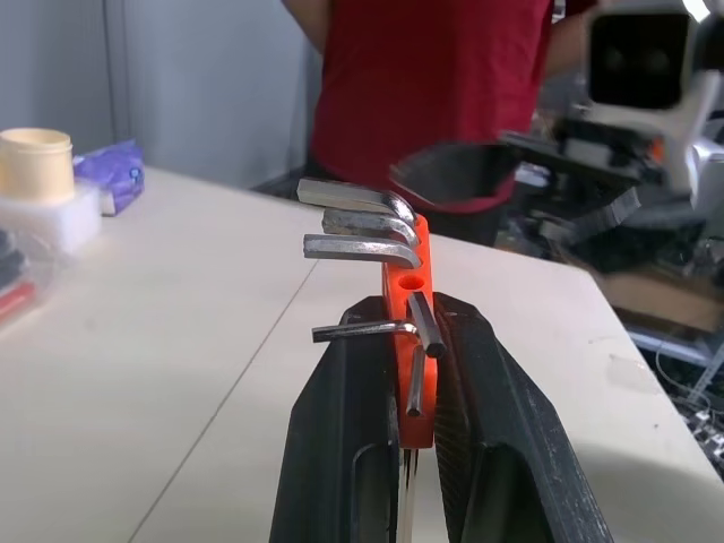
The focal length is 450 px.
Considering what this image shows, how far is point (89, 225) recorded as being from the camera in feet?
1.56

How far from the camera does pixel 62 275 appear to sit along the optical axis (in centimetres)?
42.4

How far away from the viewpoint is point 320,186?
0.09 metres

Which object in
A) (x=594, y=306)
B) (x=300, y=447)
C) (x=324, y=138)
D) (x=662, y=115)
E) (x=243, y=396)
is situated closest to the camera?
(x=300, y=447)

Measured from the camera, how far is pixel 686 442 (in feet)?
1.26

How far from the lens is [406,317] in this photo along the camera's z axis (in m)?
0.08

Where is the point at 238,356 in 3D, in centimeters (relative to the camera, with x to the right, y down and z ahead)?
(-10.3, 6.8, 37.1)

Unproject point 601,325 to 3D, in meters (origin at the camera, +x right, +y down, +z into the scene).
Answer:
(0.290, 0.061, 0.540)

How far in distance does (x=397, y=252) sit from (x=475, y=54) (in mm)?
678

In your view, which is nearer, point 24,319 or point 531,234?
point 531,234

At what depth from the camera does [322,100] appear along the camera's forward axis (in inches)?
30.50

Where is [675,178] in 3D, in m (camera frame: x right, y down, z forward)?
(0.130, -0.040, 0.183)

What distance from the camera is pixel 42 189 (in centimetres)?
41.6

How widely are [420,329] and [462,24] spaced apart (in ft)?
2.26

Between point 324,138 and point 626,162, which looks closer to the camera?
point 626,162

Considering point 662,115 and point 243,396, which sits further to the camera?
point 243,396

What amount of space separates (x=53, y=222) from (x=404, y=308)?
45.7 centimetres

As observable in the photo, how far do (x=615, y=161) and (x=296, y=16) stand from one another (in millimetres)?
708

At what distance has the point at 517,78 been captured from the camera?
2.249 feet

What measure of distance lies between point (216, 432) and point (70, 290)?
22.1cm

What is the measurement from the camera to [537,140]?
0.20 m

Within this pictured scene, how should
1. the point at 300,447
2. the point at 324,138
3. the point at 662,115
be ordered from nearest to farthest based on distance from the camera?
the point at 300,447
the point at 662,115
the point at 324,138

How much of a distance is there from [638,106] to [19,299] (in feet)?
1.46
